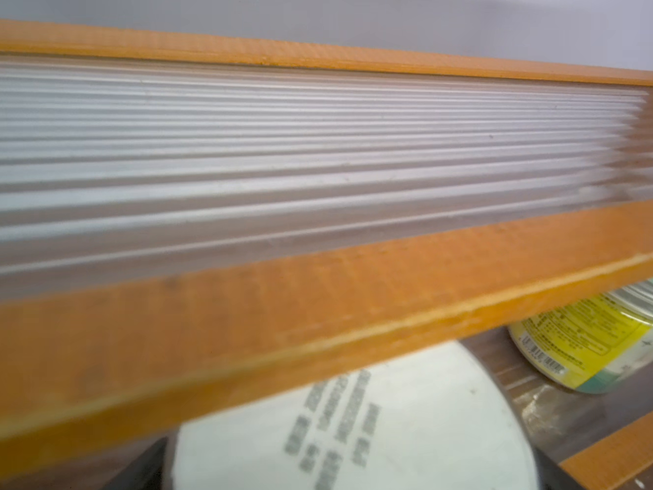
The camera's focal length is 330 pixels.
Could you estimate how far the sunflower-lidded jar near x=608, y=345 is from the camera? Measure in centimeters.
18.1 centimeters
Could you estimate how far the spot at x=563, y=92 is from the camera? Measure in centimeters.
17.2 centimeters
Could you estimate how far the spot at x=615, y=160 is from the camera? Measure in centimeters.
11.9 centimeters
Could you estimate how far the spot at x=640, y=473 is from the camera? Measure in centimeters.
19.1 centimeters
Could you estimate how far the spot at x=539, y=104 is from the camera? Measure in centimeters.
15.3 centimeters
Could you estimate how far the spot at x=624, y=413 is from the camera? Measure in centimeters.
20.5 centimeters
